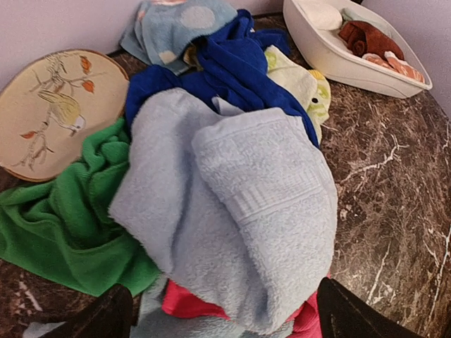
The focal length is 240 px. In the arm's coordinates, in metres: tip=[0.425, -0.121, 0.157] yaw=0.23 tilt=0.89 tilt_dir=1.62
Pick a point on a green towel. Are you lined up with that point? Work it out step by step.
Green towel: at (58, 232)
Going straight down, the gripper lands at: (204, 290)
Error right in the picture ≈ -0.118 m
Error up in the picture ≈ 0.035 m
Picture right, in the arm's axes = (cos(yaw), sin(yaw)) = (cos(0.23), sin(0.23)) = (0.974, 0.228)
Picture up, in the arm's axes = (-sin(yaw), cos(yaw)) = (-0.228, 0.974)
Move = error right × picture right + error up × picture up = -0.118 × (0.974, 0.228) + 0.035 × (-0.228, 0.974) = (-0.123, 0.007) m
Goal = tip + move = (0.425, -0.121) + (-0.123, 0.007) = (0.302, -0.114) m
Length of the move = √((-0.123)² + 0.007²) = 0.123 m
Lined up (within 0.02 m)? 0.123 ≥ 0.02, so no
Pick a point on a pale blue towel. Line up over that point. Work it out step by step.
Pale blue towel: at (163, 29)
Going straight down, the gripper lands at: (204, 290)
Error right in the picture ≈ -0.056 m
Error up in the picture ≈ 0.285 m
Picture right, in the arm's axes = (cos(yaw), sin(yaw)) = (cos(0.23), sin(0.23)) = (0.974, 0.228)
Picture up, in the arm's axes = (-sin(yaw), cos(yaw)) = (-0.228, 0.974)
Move = error right × picture right + error up × picture up = -0.056 × (0.974, 0.228) + 0.285 × (-0.228, 0.974) = (-0.120, 0.265) m
Goal = tip + move = (0.425, -0.121) + (-0.120, 0.265) = (0.305, 0.144) m
Length of the move = √((-0.120)² + 0.265²) = 0.291 m
Already lined up (within 0.02 m)? 0.291 ≥ 0.02, so no
